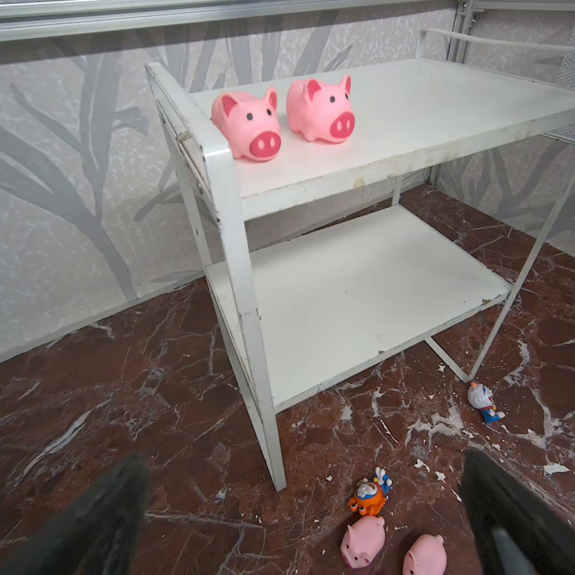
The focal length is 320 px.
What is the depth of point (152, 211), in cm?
56.1
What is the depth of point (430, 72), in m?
0.31
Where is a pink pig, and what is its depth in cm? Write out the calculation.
Position in the image: (244, 116)
Edges: (243, 92), (249, 157)
Size in the image = sqrt((249 - 243)**2 + (157 - 92)**2) = 65 px
Physical size ~ 3.2 cm
Distance from the camera = focal length * physical size / size in the image = 320 * 3.2 / 65 = 15.8 cm
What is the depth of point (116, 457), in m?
0.40
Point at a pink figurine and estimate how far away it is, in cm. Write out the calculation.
Position in the image: (362, 542)
Edges: (345, 535), (381, 548)
Size in the image = sqrt((381 - 345)**2 + (548 - 535)**2) = 38 px
Physical size ~ 3.7 cm
Distance from the camera = focal length * physical size / size in the image = 320 * 3.7 / 38 = 31.2 cm
